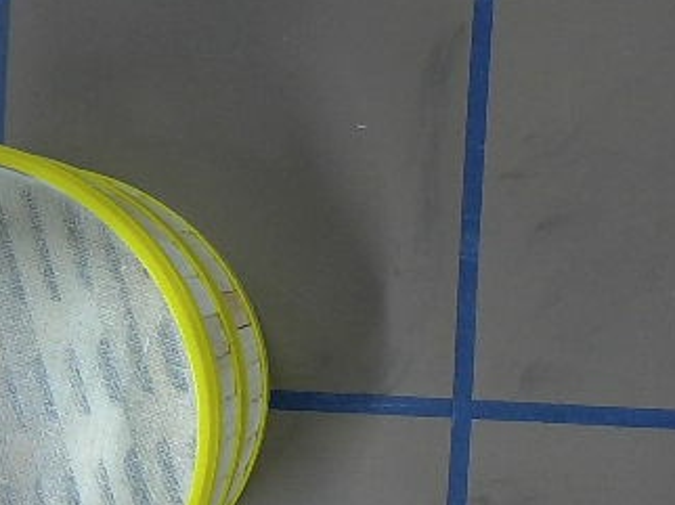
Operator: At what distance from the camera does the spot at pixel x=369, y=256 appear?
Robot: Maybe 19.3 inches.
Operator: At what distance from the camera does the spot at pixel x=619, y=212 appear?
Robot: Maybe 18.9 inches.
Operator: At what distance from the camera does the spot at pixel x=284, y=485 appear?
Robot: Maybe 19.4 inches.
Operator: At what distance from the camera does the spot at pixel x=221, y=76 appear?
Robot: Maybe 19.6 inches.
